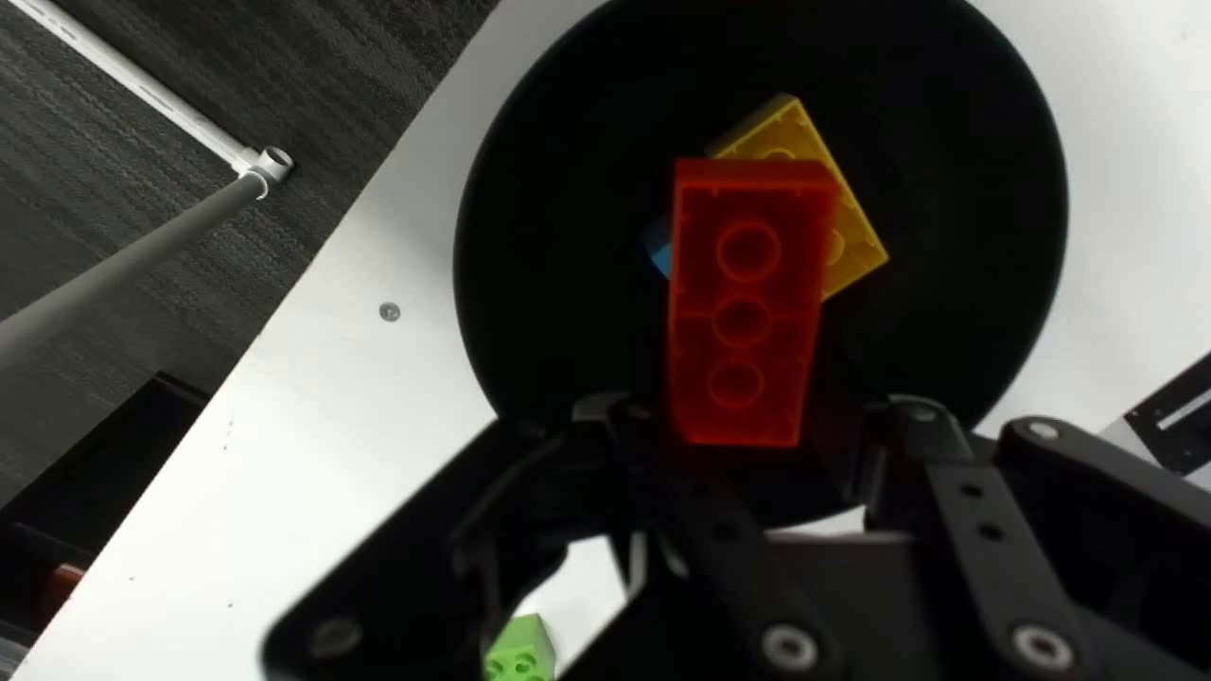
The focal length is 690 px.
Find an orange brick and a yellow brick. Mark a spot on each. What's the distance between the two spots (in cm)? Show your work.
Orange brick: pixel (746, 345), depth ≈ 15.1 cm
Yellow brick: pixel (851, 267), depth ≈ 22.8 cm
Difference in the image plane ≈ 5.6 cm
Depth difference = 22.8 − 15.1 = 7.7 cm
Straight-line distance = √(difference in the image plane² + depth difference²) = √(5.6² + 7.7²) = 9.5 cm
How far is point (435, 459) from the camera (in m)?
0.302
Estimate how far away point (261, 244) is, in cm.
117.0
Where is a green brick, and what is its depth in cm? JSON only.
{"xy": [520, 653], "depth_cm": 33.1}
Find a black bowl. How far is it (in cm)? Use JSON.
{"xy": [539, 322], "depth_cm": 25.3}
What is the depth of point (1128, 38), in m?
0.262
